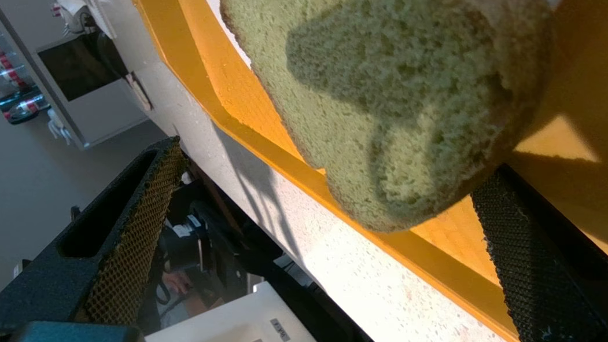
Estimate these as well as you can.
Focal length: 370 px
Of the point at (372, 183) and the point at (88, 299), the camera is closer to the point at (88, 299).
A string stretched from the point at (372, 183) to the point at (401, 280) would measure 14 centimetres.
Of the point at (17, 166) and the point at (193, 122), the lower depth value goes to the point at (193, 122).
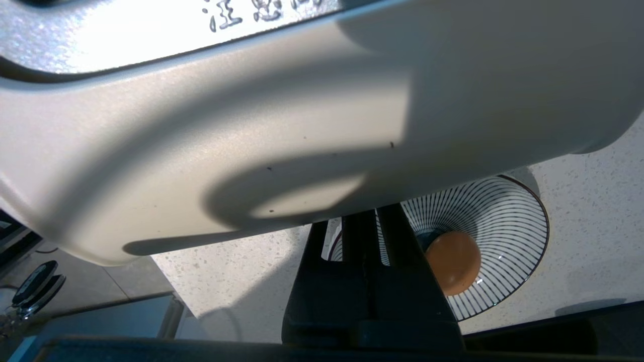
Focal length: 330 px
Of the point at (149, 302) and the point at (606, 346), the camera is closer to the point at (606, 346).
A string stretched from the point at (111, 292) to the point at (149, 302) would measure 17 centimetres.
Of the point at (111, 292) and the point at (430, 225), the lower depth value goes to the point at (430, 225).
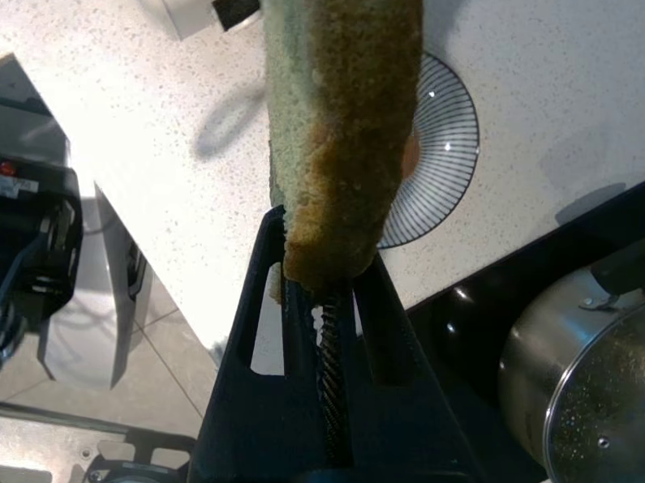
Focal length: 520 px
Of the point at (20, 208) and the point at (174, 121), the camera is closer to the point at (174, 121).
A string stretched from the point at (176, 1) to the point at (174, 121) would measure 16 centimetres.
Of the point at (586, 281) and the point at (176, 1), the lower depth value goes to the point at (176, 1).
